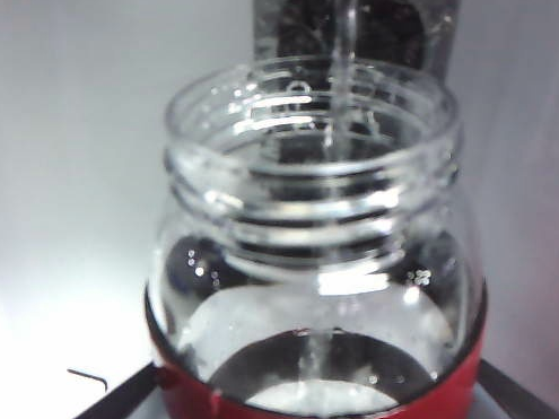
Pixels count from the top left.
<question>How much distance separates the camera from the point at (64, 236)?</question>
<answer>Around 18.9 cm</answer>
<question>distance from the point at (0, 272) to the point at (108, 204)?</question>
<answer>Around 6.8 cm</answer>
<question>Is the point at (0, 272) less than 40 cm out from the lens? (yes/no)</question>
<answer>Yes</answer>
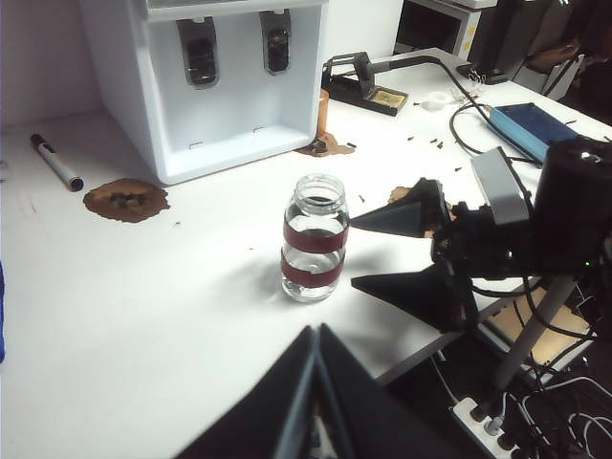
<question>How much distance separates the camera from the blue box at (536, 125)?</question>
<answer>Around 73.0 cm</answer>
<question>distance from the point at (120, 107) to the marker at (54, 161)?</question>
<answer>Around 11.8 cm</answer>
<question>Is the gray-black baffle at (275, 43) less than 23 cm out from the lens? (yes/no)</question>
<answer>No</answer>
